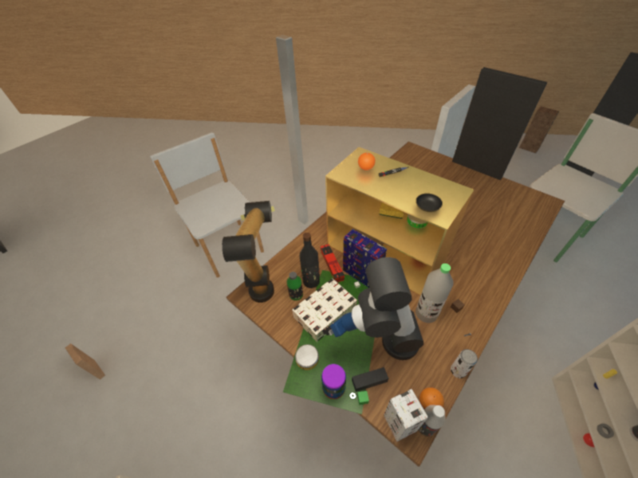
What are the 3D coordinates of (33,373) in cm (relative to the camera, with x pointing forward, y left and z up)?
(201.2, 174.8, -82.2)

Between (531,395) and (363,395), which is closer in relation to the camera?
(363,395)

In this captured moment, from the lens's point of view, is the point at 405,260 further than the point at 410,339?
Yes

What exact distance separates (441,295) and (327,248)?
560 mm

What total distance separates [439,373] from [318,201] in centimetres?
198.7

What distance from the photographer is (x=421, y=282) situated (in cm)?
141.7

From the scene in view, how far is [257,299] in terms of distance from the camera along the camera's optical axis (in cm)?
136.5

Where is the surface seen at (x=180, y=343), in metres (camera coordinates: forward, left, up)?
(2.101, 0.883, -0.669)

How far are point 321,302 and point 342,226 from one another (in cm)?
45.6

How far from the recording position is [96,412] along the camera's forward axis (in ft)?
6.074

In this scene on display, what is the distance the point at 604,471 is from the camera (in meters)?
1.442

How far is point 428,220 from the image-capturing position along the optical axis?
3.595 ft

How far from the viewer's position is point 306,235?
4.014ft

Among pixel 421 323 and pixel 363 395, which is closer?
pixel 363 395

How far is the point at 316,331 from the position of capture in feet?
4.010

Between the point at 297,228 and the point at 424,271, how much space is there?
57.12 inches

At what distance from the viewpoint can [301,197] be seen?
8.333ft
